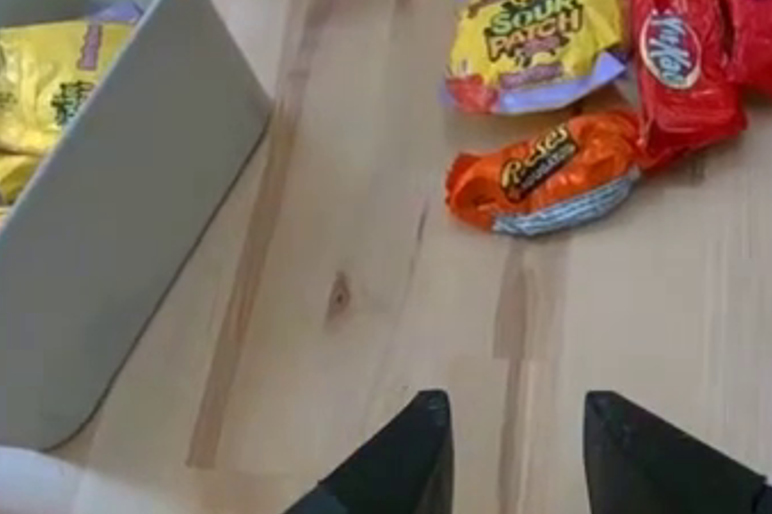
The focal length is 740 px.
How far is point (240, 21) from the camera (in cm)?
35.1
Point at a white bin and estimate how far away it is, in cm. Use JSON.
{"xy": [1, 380], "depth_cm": 24.3}
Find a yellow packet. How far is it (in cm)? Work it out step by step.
Location: (540, 46)
Edges: (454, 49), (624, 34)
Apparent size = √((624 − 454)² + (49 − 34)²) = 171 px
Actual size ≈ 6.6 cm
Distance = focal length × actual size / apparent size = 740 × 6.6 / 171 = 28.6 cm
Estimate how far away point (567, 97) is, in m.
0.266
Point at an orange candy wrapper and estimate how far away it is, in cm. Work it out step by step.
Location: (528, 190)
Edges: (455, 211), (632, 152)
Apparent size = √((632 − 455)² + (211 − 152)²) = 187 px
Actual size ≈ 6.4 cm
Distance = focal length × actual size / apparent size = 740 × 6.4 / 187 = 25.3 cm
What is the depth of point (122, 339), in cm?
28.5
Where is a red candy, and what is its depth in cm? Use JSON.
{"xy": [686, 90], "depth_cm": 25.2}
